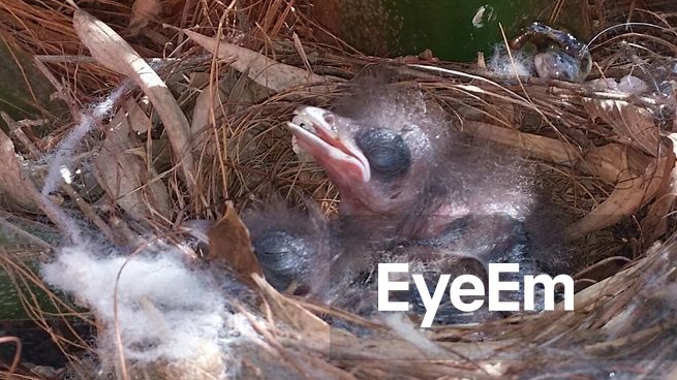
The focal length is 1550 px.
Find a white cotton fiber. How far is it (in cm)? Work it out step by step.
Pixel: (143, 301)
Edge pixels: (49, 262), (222, 333)
Size in pixels = sqrt((222 - 49)^2 + (333 - 262)^2) = 187 px
Real size: about 2.7 cm
Distance from the camera = focal length * real size / size in pixels = 1550 * 2.7 / 187 = 22.4 cm
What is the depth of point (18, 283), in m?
0.231
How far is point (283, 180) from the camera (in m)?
0.289
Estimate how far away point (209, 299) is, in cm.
22.2
